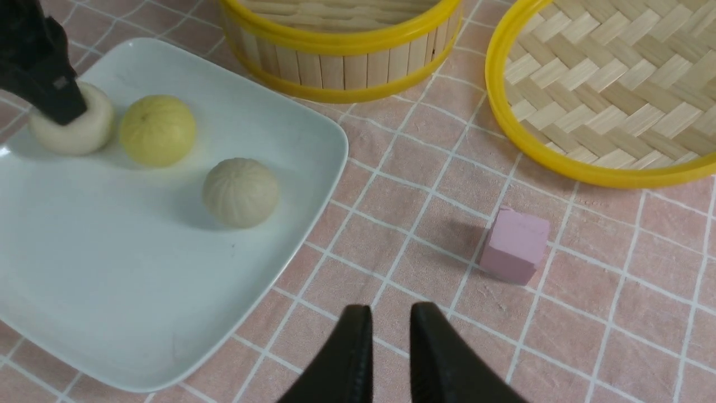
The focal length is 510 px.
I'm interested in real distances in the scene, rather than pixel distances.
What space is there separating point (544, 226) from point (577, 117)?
0.13m

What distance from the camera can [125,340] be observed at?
12.99 inches

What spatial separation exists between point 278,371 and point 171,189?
165 mm

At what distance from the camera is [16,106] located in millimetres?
437

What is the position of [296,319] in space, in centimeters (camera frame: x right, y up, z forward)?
(-4.8, -7.3, 33.9)

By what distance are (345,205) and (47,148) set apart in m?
0.23

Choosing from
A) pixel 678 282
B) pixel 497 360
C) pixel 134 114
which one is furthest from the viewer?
pixel 134 114

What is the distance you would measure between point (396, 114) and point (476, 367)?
1.179 ft

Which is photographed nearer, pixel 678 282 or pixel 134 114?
pixel 678 282

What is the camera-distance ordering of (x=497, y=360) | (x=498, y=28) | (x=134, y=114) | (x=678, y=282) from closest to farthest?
(x=497, y=360) < (x=678, y=282) < (x=134, y=114) < (x=498, y=28)

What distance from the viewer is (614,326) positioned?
337 millimetres

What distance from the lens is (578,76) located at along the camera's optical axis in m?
0.44

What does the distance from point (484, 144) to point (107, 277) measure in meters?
0.30

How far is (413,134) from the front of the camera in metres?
0.42

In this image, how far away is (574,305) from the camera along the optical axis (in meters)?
0.34

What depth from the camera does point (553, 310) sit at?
34.2 cm

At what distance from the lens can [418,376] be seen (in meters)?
0.10

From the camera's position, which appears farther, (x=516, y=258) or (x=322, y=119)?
(x=322, y=119)

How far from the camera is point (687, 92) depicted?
1.295ft

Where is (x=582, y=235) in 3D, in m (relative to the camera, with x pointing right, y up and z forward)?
(0.154, -0.018, 0.369)

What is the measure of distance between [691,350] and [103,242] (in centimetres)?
40.6

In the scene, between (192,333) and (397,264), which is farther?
(397,264)

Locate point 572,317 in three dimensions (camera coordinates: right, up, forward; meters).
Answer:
(0.136, -0.071, 0.340)
